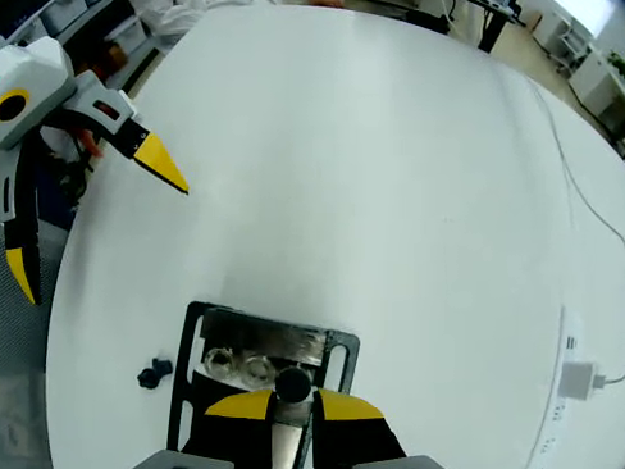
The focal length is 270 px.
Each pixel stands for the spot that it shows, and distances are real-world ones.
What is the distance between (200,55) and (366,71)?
229mm

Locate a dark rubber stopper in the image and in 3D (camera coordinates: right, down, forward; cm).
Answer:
(291,385), at (-1.0, 7.8, 12.5)

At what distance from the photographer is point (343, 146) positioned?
24.9 cm

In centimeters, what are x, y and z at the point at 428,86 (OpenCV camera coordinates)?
(15.1, -19.2, 29.0)

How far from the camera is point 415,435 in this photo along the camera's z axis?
169 millimetres

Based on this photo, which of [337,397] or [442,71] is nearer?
[337,397]

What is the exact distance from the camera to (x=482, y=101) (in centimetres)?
29.2

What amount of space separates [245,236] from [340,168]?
10.4 cm

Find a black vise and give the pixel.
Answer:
(187, 378)

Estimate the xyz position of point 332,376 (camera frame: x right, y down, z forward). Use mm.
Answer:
(16, 105, 183)

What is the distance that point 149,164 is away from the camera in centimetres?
14.9

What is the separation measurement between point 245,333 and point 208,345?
0.083ft

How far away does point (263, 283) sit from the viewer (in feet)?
0.675

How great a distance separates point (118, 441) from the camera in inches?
5.88

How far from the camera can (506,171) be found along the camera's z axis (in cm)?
25.5

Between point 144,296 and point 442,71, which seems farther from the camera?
point 442,71

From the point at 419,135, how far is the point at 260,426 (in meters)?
0.284

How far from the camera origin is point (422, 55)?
1.035 ft

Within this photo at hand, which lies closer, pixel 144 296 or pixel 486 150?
pixel 144 296
